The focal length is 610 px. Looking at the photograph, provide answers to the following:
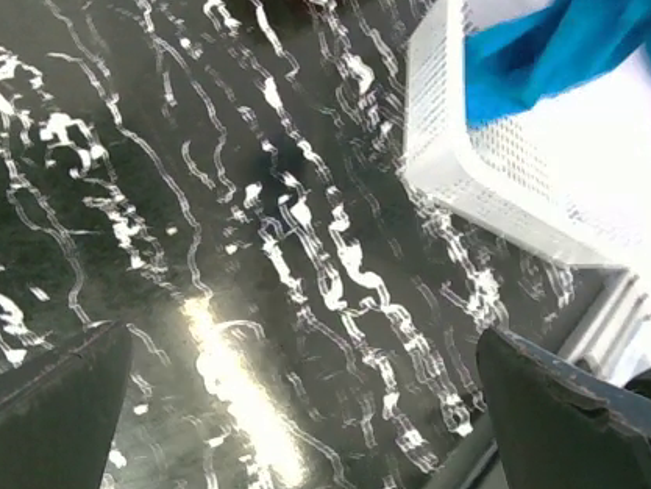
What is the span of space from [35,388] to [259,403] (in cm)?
35.1

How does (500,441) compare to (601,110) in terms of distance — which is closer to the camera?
(500,441)

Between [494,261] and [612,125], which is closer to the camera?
[494,261]

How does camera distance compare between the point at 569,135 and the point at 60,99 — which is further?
the point at 569,135

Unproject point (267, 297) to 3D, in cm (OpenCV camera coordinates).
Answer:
(-4.5, 4.1, 46.9)

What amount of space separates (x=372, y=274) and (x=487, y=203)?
134 millimetres

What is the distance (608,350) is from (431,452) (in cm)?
35.6

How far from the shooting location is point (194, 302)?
1.405ft

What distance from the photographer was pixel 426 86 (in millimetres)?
599

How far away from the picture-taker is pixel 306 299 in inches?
19.39

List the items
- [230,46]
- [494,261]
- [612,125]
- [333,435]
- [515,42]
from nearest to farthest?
[333,435]
[230,46]
[515,42]
[494,261]
[612,125]

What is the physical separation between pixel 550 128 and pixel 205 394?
0.585 m

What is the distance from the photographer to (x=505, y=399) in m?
0.134

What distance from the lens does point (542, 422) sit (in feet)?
0.368

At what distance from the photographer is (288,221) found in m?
0.504

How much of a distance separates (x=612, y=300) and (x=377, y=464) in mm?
481

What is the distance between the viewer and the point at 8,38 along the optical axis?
1.310ft

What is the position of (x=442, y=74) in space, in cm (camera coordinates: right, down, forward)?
(10.6, -15.5, 56.2)

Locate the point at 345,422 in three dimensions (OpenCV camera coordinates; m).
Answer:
(0.016, 0.142, 0.481)

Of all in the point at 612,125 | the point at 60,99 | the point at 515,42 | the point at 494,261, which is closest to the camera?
the point at 60,99

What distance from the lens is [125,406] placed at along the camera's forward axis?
14.83 inches

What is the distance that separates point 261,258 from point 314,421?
13.2cm

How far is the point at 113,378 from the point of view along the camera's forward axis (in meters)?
0.137
